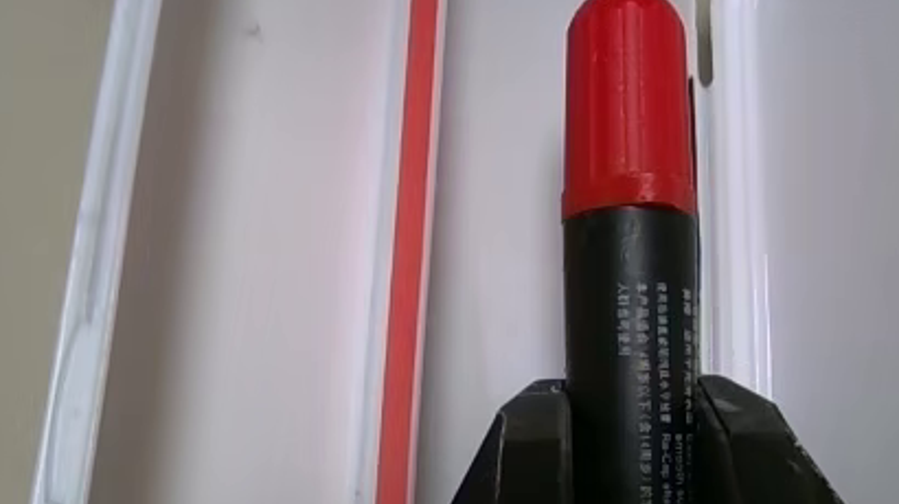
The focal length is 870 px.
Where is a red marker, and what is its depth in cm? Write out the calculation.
Pixel: (630, 182)
Edges: (566, 377), (695, 374)
Span in the image = sqrt((695 - 566)^2 + (377 - 374)^2) = 129 px
Actual span ≈ 1.6 cm
Depth = focal length * actual span / span in the image = 870 * 1.6 / 129 = 10.8 cm
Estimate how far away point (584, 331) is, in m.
0.109
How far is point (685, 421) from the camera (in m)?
0.106
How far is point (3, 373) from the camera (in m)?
0.122
